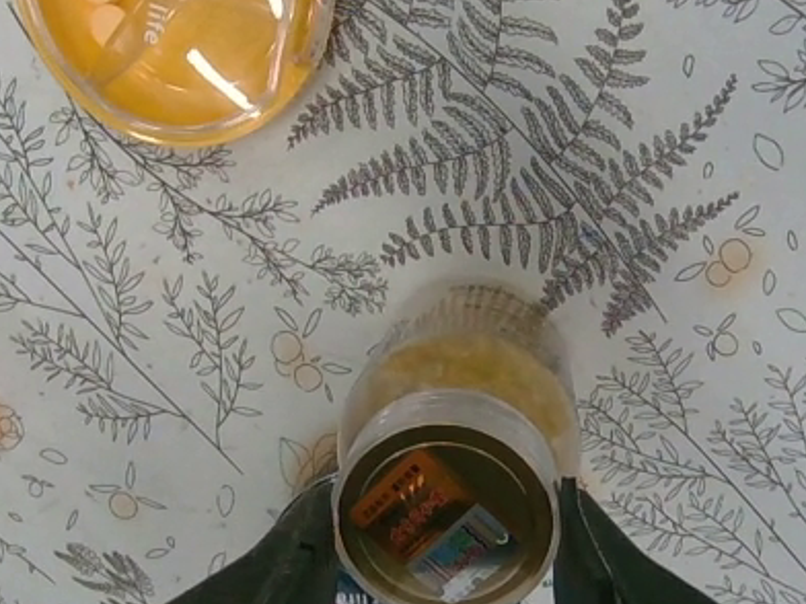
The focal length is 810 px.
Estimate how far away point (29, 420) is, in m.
0.243
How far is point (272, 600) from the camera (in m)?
0.092
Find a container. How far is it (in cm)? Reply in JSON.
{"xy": [177, 13], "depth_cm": 19.1}
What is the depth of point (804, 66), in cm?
19.5
